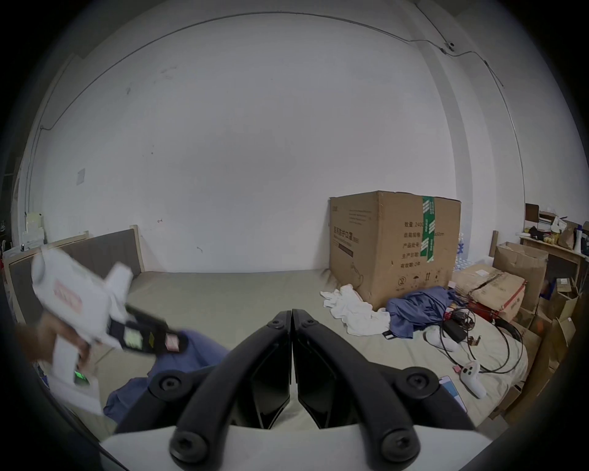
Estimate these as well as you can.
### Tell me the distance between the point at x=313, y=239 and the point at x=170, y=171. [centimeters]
About 116.0 centimeters.

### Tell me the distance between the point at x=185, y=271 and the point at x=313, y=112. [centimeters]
About 149.0 centimeters.

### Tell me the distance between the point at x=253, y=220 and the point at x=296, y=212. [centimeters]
About 28.7 centimeters.

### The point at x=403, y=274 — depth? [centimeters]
Looks like 60.6 centimeters.

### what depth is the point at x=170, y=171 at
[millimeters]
That's 1007 millimeters.

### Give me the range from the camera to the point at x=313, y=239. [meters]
Its depth is about 1.186 meters.

